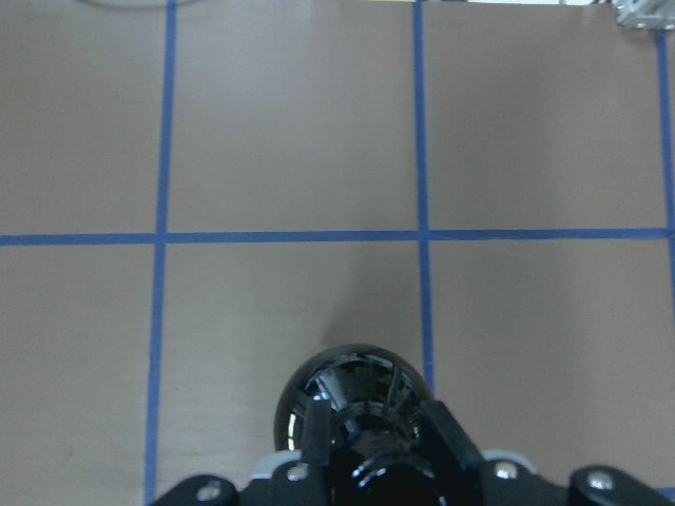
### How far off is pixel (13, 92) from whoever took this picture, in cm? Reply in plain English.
Pixel (13, 92) is at a depth of 45.5 centimeters.

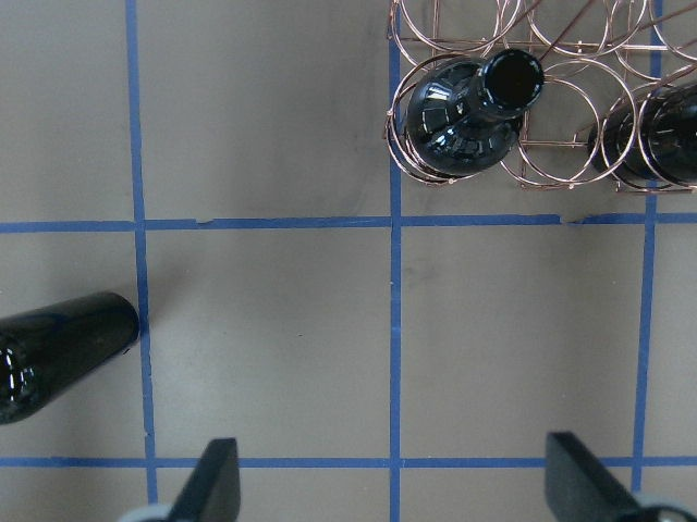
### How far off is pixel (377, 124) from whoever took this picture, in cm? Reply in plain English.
Pixel (377, 124) is at a depth of 46.9 centimeters.

